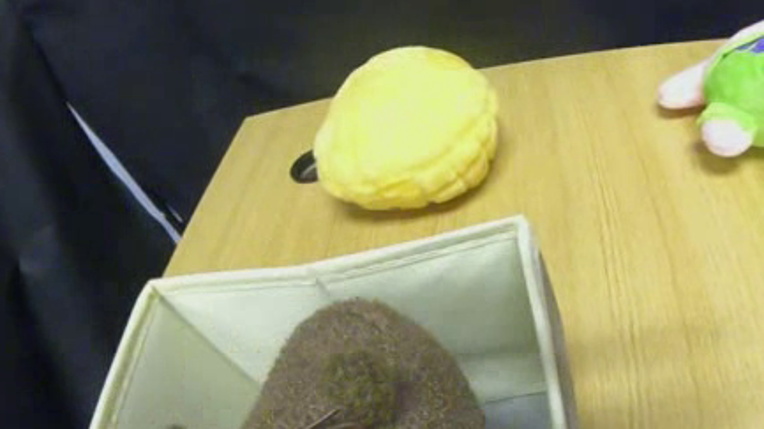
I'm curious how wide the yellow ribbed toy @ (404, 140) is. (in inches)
Roughly 5.7 inches.
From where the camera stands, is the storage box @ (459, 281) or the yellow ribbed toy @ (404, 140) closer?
I'd say the storage box.
